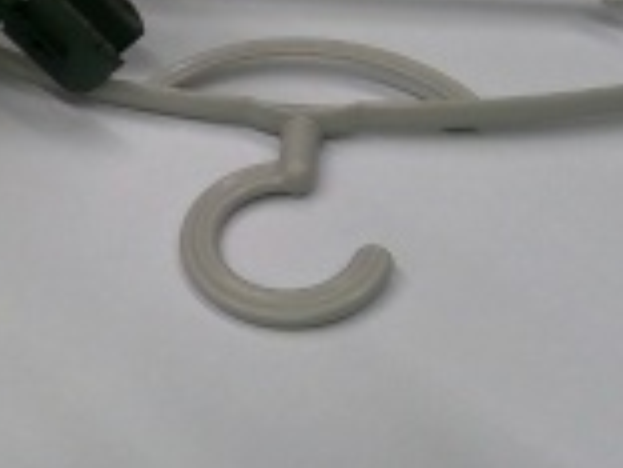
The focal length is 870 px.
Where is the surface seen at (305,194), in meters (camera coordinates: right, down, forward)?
(-0.003, -0.013, 0.290)

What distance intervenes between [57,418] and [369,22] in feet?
0.721

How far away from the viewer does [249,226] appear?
11.04 inches

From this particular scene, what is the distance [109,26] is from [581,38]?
0.616ft

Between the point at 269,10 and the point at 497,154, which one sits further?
the point at 269,10

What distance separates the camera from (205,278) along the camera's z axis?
0.259 meters

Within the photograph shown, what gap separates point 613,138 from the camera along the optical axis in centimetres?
32.1

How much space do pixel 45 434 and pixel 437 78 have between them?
189 mm

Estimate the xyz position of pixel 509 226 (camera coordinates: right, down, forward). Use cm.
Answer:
(5.9, -0.3, 28.7)

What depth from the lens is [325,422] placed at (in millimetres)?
231

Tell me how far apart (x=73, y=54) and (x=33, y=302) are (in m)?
0.092

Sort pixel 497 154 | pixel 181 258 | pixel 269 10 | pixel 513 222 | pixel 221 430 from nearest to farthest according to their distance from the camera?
pixel 221 430 → pixel 181 258 → pixel 513 222 → pixel 497 154 → pixel 269 10

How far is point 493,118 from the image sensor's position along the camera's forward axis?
31.5cm

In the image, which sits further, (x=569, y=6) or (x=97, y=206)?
(x=569, y=6)

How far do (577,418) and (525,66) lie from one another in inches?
6.24

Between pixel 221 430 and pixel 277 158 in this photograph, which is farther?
pixel 277 158

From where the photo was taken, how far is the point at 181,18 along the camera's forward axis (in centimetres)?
36.8

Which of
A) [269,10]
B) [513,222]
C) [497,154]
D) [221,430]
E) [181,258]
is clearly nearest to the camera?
[221,430]

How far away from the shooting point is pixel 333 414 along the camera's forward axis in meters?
0.233

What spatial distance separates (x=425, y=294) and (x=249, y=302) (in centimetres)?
5.1

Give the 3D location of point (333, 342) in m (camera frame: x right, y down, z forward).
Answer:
(0.005, 0.030, 0.250)

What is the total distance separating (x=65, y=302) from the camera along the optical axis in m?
0.253

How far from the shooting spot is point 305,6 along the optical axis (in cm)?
37.8
